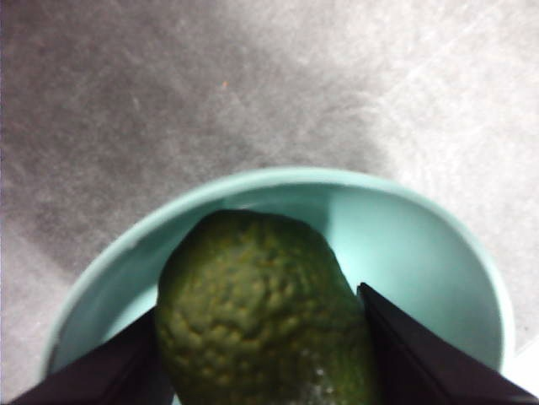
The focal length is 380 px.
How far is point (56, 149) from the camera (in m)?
0.125
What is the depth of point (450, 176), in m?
0.152
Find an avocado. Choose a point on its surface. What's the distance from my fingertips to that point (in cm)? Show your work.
Where the fingertips would meet: at (278, 294), depth ≈ 12.3 cm
Avocado: at (261, 324), depth ≈ 7.4 cm
Forward = object depth − fingertip depth = 7.4 − 12.3 = -4.9 cm
Right of the fingertips ≈ -0.4 cm
Down from the fingertips ≈ -0.6 cm
Total distance = √(forward² + right² + down²) = √((-4.9)² + (-0.4)² + (-0.6)²) = 5.0 cm
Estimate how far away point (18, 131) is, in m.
0.121
